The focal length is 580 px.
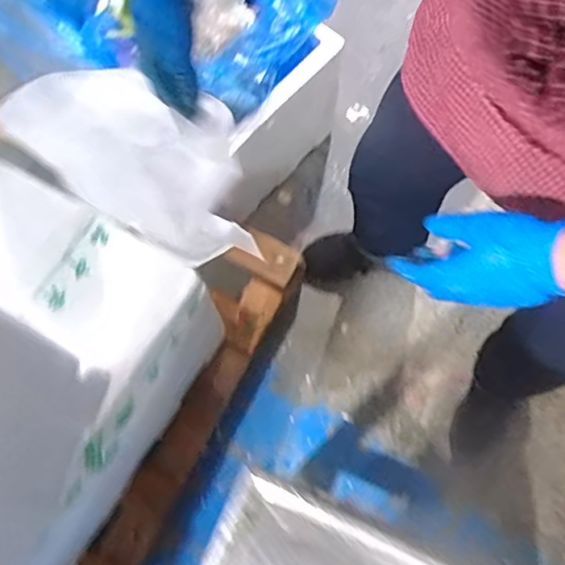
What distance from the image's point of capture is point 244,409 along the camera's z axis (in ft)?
3.92

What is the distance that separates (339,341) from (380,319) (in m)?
0.10

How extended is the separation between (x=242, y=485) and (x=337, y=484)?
0.18m

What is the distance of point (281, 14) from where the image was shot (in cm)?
102.2

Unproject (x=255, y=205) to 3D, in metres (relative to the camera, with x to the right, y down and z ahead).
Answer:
(-0.061, -0.171, 1.296)

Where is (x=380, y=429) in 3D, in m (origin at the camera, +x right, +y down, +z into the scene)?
(0.197, 0.298, 1.183)

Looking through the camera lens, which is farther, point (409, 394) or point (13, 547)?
point (409, 394)

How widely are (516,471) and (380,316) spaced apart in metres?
0.40

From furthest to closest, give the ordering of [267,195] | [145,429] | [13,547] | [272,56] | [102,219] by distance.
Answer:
[267,195] → [272,56] → [145,429] → [102,219] → [13,547]

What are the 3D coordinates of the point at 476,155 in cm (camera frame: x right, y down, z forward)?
(20.7, -13.6, 61.6)

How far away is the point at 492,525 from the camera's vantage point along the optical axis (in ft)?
3.62

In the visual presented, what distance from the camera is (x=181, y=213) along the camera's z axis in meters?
0.80

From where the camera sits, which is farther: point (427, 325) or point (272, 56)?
point (427, 325)

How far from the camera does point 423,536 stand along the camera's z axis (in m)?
1.10

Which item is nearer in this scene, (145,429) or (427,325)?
(145,429)

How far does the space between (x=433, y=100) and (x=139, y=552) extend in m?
0.90

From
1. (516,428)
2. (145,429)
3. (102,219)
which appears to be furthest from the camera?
(516,428)

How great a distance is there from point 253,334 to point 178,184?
41.3 cm

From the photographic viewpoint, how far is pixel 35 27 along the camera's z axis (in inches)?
43.55

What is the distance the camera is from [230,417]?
118.1cm

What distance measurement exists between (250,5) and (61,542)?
0.95 meters

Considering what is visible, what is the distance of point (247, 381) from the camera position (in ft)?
3.96

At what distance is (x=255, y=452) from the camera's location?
1.17 m
